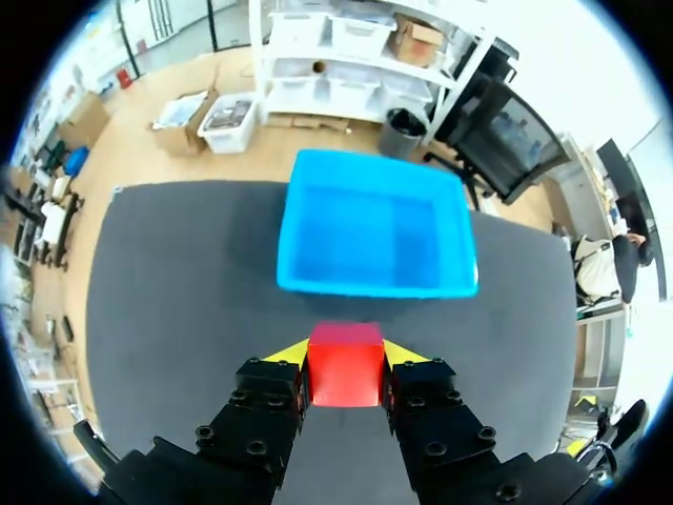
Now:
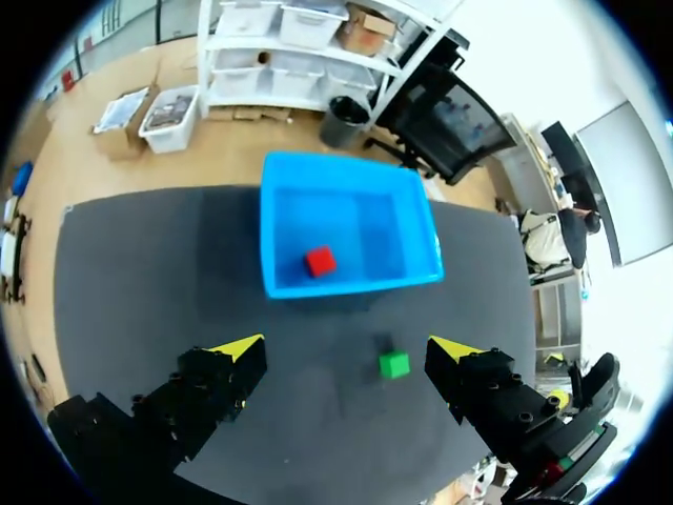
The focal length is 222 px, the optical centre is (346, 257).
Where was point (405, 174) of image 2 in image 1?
[445, 178]
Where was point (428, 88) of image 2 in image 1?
[482, 101]
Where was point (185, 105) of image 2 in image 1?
[244, 110]
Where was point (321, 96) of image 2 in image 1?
[379, 107]
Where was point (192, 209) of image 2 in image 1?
[230, 200]
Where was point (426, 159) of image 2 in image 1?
[483, 176]
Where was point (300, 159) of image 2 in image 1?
[332, 157]
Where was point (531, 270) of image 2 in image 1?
[581, 302]
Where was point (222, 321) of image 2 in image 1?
[240, 306]
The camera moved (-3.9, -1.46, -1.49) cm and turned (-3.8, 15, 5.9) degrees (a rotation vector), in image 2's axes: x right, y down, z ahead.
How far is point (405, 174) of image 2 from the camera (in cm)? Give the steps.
In image 1: (445, 178)
Lens distortion: too large to triangulate
Depth by eye ≈ 30.6 cm
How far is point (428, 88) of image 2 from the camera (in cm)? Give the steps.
In image 1: (482, 101)
Lens distortion: too large to triangulate
Depth by eye ≈ 73.0 cm
